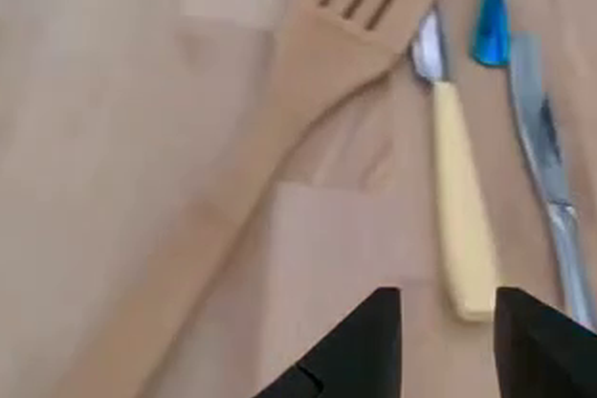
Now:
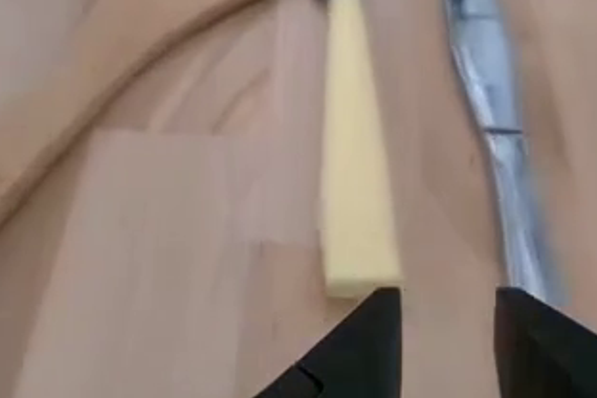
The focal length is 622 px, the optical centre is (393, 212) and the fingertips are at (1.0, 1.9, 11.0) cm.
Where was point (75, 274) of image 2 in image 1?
[284, 297]
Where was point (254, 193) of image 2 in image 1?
[394, 239]
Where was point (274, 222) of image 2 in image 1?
[411, 262]
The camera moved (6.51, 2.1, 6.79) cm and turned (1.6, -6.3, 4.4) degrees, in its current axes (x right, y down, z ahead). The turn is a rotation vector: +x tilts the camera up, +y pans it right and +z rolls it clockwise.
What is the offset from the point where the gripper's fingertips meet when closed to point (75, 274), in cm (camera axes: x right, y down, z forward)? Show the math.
In image 1: (284, 297)
Lens distortion: small
With the camera's turn undone = (284, 297) rotated by (-1.6, 6.3, -4.4) degrees = (360, 319)
Parallax in x = 360 - 75 = 285 px
Pixels from centre = 360 - 393 = -33 px
Depth = (focal length * move right - pixels from centre * move ahead) / parallax = (622 * 6.51 - (-33) * 6.79) / 285 = (4049.22 - (-224.07)) / 285 = 4273.29 / 285 = 15.0 cm
Right of the camera = (x - centre x) * depth / focal length = (75 - 393) * 15.0 / 622 = -7.7 cm
Down from the camera = (y - centre y) * depth / focal length = (274 - 212) * 15.0 / 622 = 1.5 cm
Offset = (right, down, depth) - fingertips = (-7.7, 1.5, 15.0) - (1.0, 1.9, 11.0) = (-8.7, -0.4, 4.0) cm
Between the fingers? no
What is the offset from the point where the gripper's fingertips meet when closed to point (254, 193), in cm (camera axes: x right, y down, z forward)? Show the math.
In image 1: (394, 239)
Lens distortion: small
With the camera's turn undone = (394, 239) rotated by (-1.6, 6.3, -4.4) degrees = (465, 254)
Parallax in x = 465 - 254 = 211 px
Pixels from centre = 465 - 393 = 72 px
Depth = (focal length * move right - pixels from centre * move ahead) / parallax = (622 * 6.51 - 72 * 6.79) / 211 = (4049.22 - 488.88) / 211 = 3560.34 / 211 = 16.9 cm
Right of the camera = (x - centre x) * depth / focal length = (254 - 393) * 16.9 / 622 = -3.8 cm
Down from the camera = (y - centre y) * depth / focal length = (193 - 212) * 16.9 / 622 = -0.5 cm
Offset = (right, down, depth) - fingertips = (-3.8, -0.5, 16.9) - (1.0, 1.9, 11.0) = (-4.8, -2.4, 5.9) cm
Between the fingers? no
